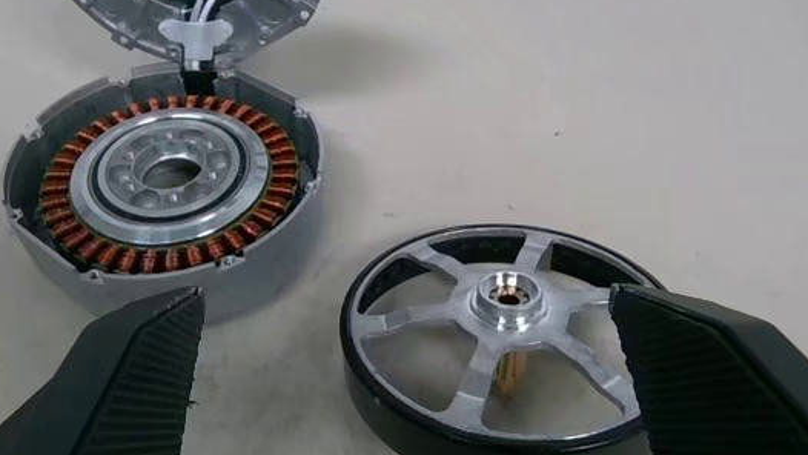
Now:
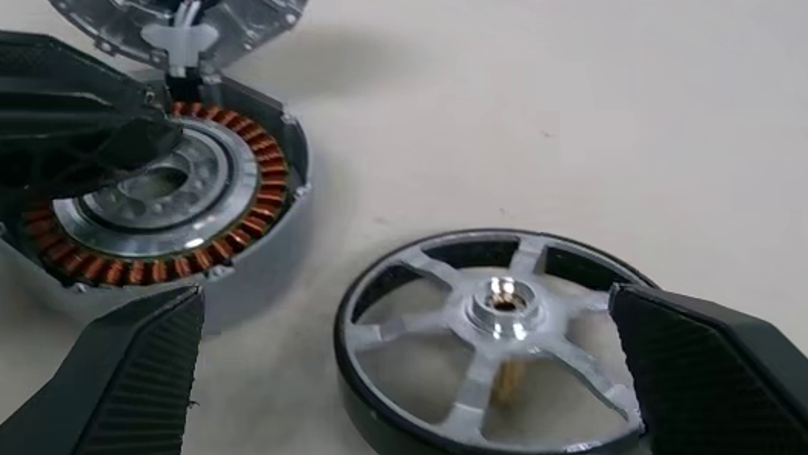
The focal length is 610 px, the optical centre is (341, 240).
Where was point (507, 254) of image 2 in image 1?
[513, 249]
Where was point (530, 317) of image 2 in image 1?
[533, 310]
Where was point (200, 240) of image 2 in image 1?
[212, 230]
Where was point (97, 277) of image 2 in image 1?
[112, 263]
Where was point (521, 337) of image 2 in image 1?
[523, 329]
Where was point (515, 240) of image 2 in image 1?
[521, 236]
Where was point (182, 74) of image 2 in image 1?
[196, 68]
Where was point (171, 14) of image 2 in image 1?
[187, 9]
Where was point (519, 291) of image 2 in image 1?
[523, 285]
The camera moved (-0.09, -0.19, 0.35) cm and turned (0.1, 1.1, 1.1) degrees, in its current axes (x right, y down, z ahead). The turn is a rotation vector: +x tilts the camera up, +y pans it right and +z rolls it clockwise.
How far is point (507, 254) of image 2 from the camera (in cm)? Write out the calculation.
Match in image 1: (513, 249)
Lens distortion: small
With the camera's turn undone = (513, 249) rotated by (-0.1, -1.1, -1.1) degrees = (501, 247)
Disparity in y = 247 - 254 = -7 px, too small to triangulate
Depth ~ 17.5 cm
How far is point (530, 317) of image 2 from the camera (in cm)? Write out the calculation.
Match in image 1: (533, 310)
Lens distortion: small
With the camera's turn undone = (533, 310) rotated by (-0.1, -1.1, -1.1) degrees = (522, 307)
Disparity in y = 307 - 317 = -10 px
Pixels from centre = 307 - 240 = 67 px
Depth = (focal length * move down - pixels from centre * move ahead) / disparity = (610 * (-0.19) - 67 * 0.35) / (-10) = (-115.9 - 23.45) / (-10) = -139.35 / (-10) = 13.9 cm
